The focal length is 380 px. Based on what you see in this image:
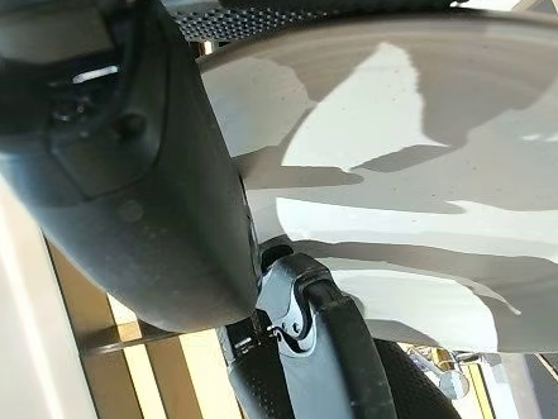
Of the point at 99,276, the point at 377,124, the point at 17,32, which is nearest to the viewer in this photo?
the point at 17,32

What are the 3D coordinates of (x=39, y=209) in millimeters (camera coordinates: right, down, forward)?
(-37, 0, 58)

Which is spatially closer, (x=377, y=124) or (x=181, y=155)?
(x=181, y=155)

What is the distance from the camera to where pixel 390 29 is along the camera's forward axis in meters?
0.07

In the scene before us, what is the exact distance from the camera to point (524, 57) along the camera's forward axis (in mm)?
81

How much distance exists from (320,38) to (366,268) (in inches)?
4.38

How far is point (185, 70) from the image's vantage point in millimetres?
59

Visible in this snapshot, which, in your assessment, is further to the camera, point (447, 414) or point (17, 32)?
point (447, 414)

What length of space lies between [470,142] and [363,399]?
3.08 inches

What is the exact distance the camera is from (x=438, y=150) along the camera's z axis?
0.366 ft

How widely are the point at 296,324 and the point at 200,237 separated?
2.51 inches

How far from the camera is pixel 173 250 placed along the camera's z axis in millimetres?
68

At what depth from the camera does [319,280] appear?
125mm

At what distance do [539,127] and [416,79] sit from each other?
39mm

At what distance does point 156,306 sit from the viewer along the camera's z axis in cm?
7.9

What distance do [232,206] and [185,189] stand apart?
0.046ft

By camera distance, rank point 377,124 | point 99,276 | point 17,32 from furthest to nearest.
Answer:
1. point 377,124
2. point 99,276
3. point 17,32

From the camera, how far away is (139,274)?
0.07m

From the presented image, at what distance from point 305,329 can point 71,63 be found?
95 mm

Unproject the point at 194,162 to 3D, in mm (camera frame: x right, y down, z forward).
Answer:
(-14, -8, 63)

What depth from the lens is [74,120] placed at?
0.05m

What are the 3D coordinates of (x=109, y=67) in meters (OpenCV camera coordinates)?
(-0.024, -0.020, 0.053)

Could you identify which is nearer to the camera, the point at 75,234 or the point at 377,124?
the point at 75,234
